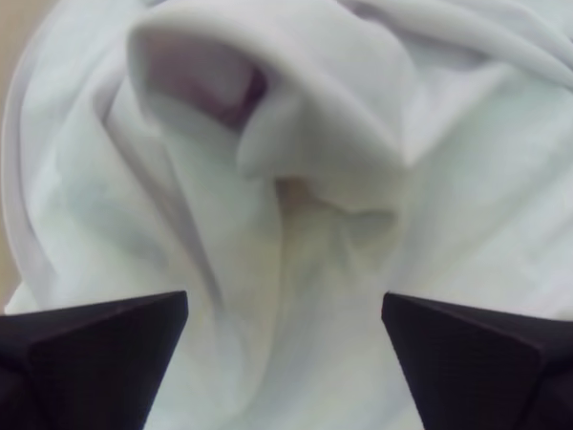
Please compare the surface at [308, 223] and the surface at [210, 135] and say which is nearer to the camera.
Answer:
the surface at [210, 135]
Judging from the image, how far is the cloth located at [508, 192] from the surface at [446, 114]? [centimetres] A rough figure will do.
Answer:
approximately 6 cm
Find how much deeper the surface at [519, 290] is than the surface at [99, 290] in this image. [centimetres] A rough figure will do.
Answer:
approximately 2 cm
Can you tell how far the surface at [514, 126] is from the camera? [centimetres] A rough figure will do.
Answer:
approximately 16 cm
